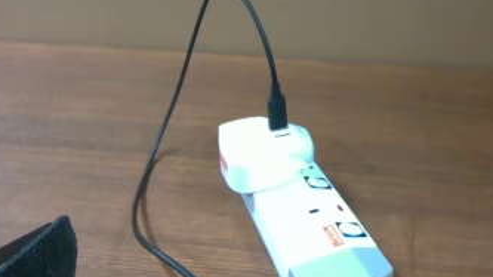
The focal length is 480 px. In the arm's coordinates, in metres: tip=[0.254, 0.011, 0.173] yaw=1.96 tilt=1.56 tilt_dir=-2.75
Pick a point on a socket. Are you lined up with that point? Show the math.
Socket: at (305, 228)
Spot straight below the gripper: below the picture
Offset right in the picture ≈ 0.005 m
Offset up in the picture ≈ 0.177 m
Picture right, in the arm's axes = (cos(yaw), sin(yaw)) = (cos(1.96), sin(1.96)) = (-0.379, 0.925)
Picture up, in the arm's axes = (-sin(yaw), cos(yaw)) = (-0.925, -0.379)
Move = offset right × picture right + offset up × picture up = 0.005 × (-0.379, 0.925) + 0.177 × (-0.925, -0.379) = (-0.166, -0.062) m
Target = tip + move = (0.254, 0.011) + (-0.166, -0.062) = (0.088, -0.051) m
Length of the move = √((-0.166)² + (-0.062)²) = 0.177 m
Lined up (within 0.02 m)? 0.177 ≥ 0.02, so no
